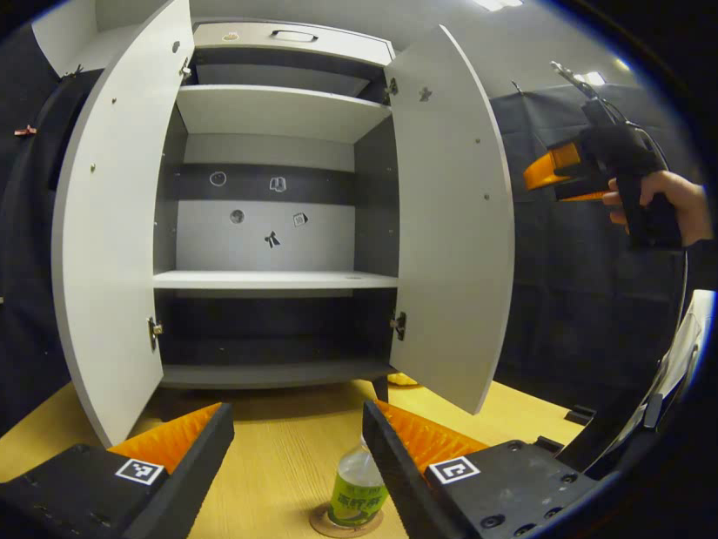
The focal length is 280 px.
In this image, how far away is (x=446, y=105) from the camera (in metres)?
0.11

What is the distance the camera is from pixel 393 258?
0.541ft

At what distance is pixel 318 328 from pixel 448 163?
0.15 meters

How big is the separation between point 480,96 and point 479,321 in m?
0.10

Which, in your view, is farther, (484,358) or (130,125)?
(484,358)

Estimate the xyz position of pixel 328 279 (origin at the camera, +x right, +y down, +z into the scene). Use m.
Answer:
(-0.015, 0.005, 0.135)

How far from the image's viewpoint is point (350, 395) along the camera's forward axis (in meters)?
0.17

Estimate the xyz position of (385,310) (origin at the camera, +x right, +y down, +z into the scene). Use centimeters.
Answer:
(1.6, 2.8, 16.7)

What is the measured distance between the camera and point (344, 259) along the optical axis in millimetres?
211

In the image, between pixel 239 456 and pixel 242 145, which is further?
pixel 242 145

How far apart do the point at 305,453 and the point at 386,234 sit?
0.486 feet

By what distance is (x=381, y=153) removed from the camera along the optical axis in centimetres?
17.4

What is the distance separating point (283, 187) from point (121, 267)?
0.471 feet

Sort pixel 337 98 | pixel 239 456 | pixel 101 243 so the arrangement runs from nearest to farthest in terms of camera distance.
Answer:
pixel 101 243 → pixel 239 456 → pixel 337 98

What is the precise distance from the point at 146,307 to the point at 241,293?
0.09 meters

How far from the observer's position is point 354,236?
0.21 meters

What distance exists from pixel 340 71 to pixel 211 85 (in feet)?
0.33

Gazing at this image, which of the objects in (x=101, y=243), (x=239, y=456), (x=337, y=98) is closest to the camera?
(x=101, y=243)

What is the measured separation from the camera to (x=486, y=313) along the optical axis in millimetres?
99

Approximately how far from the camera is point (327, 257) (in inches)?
8.12

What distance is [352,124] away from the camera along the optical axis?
0.18m

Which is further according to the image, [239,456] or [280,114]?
[280,114]

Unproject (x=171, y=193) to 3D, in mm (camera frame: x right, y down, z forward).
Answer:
(-113, -56, 139)
